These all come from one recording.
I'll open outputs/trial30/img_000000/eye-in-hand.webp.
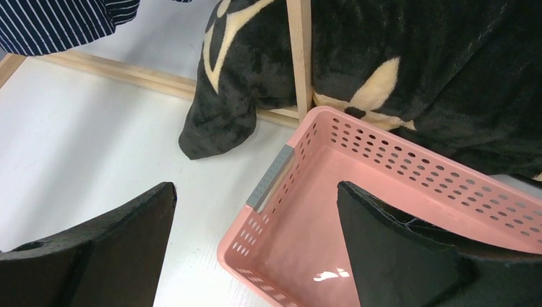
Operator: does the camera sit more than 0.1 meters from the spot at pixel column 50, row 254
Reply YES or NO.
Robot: NO
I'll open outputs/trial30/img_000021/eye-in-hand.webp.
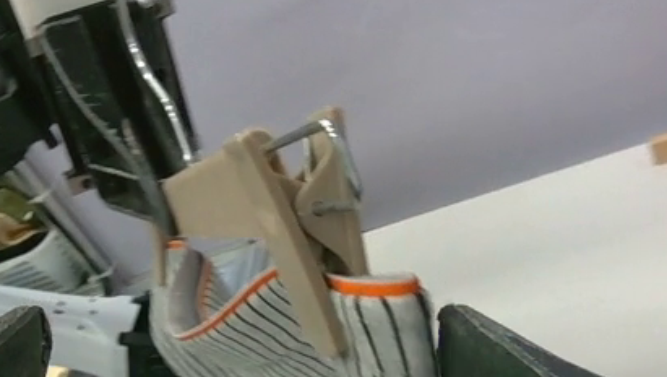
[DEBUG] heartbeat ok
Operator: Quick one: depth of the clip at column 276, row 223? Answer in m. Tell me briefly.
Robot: Depth: 0.158 meters.
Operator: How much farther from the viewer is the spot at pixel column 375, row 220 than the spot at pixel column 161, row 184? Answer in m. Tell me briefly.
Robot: The spot at pixel column 375, row 220 is farther by 0.560 meters.
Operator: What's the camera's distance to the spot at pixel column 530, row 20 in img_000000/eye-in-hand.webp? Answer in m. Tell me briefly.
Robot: About 0.249 meters.
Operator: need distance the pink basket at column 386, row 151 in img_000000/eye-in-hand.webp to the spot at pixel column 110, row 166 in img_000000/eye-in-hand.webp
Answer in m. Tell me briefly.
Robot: About 0.391 meters, straight-line.
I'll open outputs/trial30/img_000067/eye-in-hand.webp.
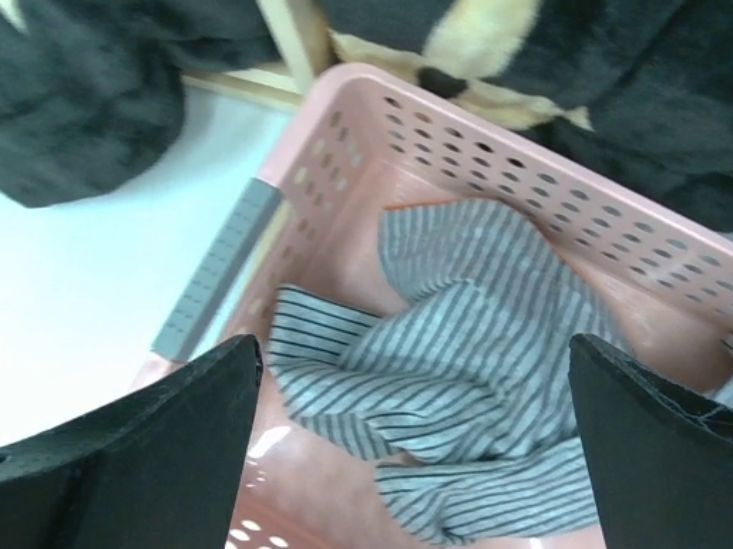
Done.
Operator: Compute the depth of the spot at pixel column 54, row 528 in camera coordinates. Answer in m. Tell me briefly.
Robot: Maybe 0.069 meters.
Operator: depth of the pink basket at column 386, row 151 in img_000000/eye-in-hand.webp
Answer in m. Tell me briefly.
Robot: Approximately 0.360 meters.
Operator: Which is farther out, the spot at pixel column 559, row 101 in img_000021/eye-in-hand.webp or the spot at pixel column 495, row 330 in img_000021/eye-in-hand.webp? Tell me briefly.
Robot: The spot at pixel column 559, row 101 in img_000021/eye-in-hand.webp, I'd say.
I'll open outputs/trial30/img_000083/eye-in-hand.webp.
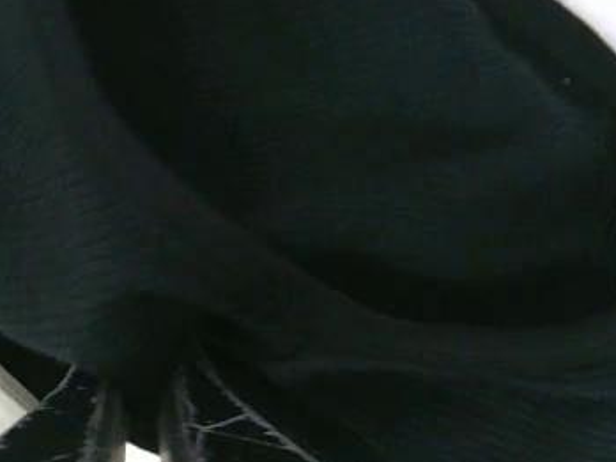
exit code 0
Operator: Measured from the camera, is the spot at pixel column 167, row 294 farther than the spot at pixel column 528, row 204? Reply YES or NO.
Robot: NO
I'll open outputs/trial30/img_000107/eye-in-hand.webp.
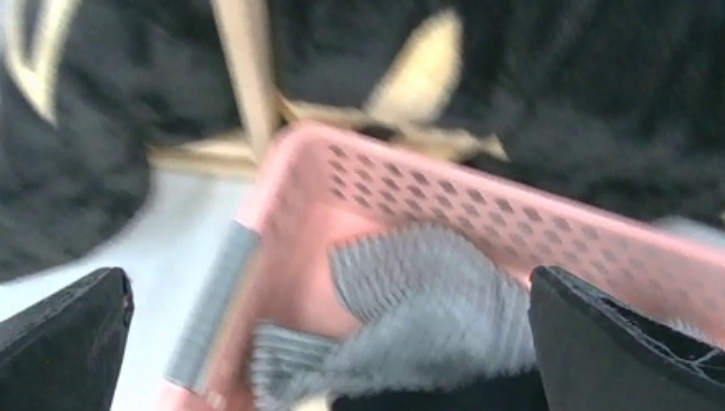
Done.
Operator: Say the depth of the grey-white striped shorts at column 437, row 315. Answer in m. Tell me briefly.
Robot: That's 0.343 meters.
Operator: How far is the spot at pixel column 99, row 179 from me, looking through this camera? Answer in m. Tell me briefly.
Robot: Depth: 0.347 meters.
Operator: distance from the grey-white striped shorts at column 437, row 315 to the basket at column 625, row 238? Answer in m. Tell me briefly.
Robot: 0.099 meters or so.
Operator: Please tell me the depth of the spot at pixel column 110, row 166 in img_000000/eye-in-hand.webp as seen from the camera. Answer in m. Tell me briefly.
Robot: That's 0.465 meters.
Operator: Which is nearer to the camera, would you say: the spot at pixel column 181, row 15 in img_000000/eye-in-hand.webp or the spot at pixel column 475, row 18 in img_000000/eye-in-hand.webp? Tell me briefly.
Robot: The spot at pixel column 475, row 18 in img_000000/eye-in-hand.webp, it seems.
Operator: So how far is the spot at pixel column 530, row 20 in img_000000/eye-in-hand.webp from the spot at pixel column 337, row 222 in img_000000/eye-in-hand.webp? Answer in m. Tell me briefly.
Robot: Around 0.261 meters, point to point.
